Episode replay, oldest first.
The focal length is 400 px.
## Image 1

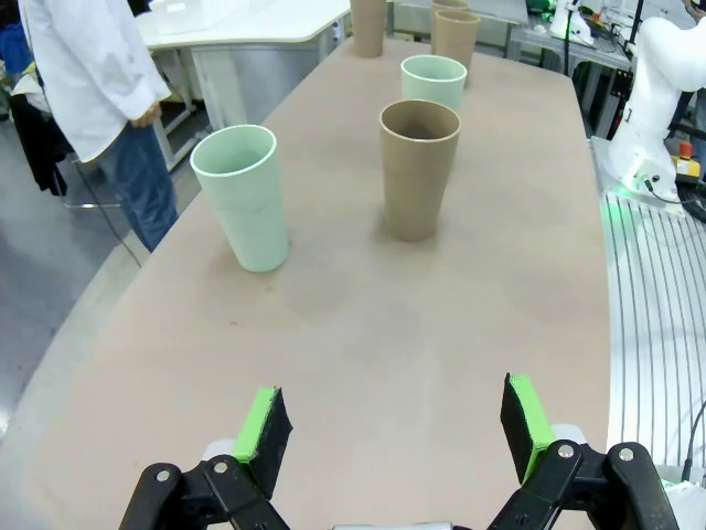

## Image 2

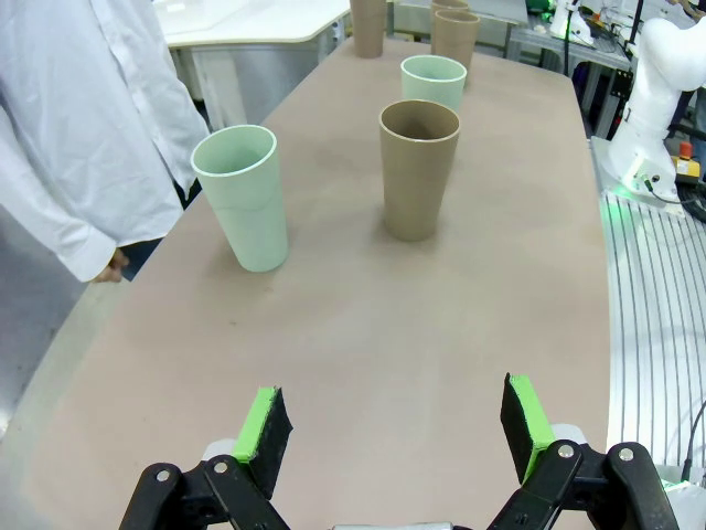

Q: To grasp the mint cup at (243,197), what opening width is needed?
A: 3.0 inches
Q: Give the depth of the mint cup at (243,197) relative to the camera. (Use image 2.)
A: 14.9 inches
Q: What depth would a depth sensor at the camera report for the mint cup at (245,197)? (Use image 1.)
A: 15.0 inches
